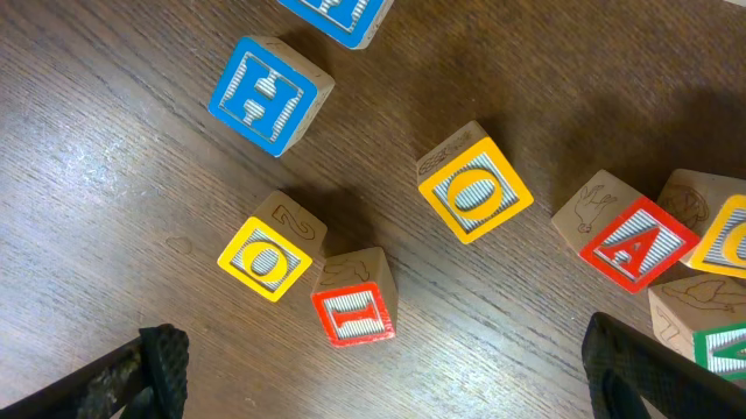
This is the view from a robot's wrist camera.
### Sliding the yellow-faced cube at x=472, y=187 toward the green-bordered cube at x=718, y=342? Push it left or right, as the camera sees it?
Right.

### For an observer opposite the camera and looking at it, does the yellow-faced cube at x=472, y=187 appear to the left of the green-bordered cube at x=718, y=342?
No.

